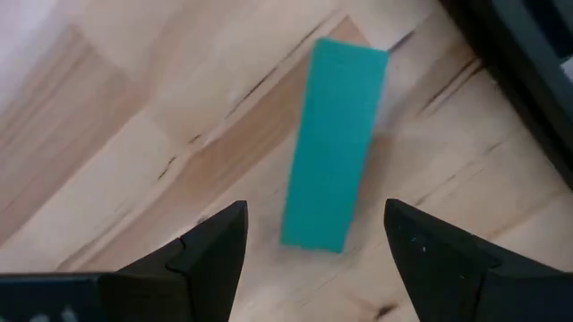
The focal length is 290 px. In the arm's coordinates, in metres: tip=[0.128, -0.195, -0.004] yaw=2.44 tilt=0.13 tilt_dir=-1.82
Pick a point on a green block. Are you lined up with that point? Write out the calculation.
Green block: pixel (334, 142)
Where the gripper would land: (319, 211)
Offset right in the image: about 0.004 m
Offset up in the image: about 0.027 m
Image right, in the arm's axes = (cos(yaw), sin(yaw)) = (cos(2.44), sin(2.44)) = (-0.764, 0.645)
Image up, in the arm's axes = (-sin(yaw), cos(yaw)) = (-0.645, -0.764)
Move = offset right * image right + offset up * image up = 0.004 * (-0.764, 0.645) + 0.027 * (-0.645, -0.764) = (-0.020, -0.018) m
Target = tip + move = (0.128, -0.195) + (-0.020, -0.018) = (0.108, -0.213) m
Distance to move = sqrt((-0.020)^2 + (-0.018)^2) = 0.027 m
Lined up (within 0.02 m)? 0.027 >= 0.02, so no
